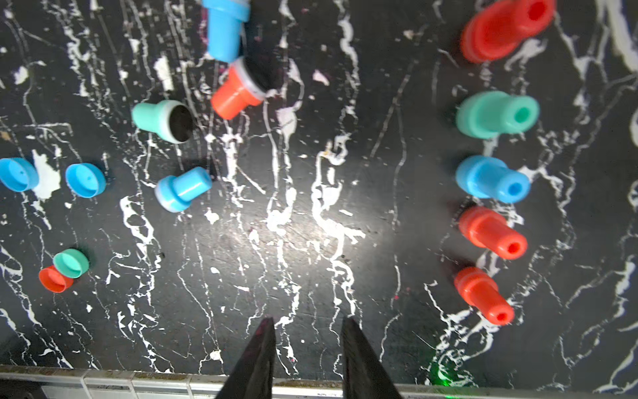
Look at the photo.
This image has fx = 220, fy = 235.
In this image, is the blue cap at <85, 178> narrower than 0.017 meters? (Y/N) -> N.
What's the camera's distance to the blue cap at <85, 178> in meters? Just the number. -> 0.186
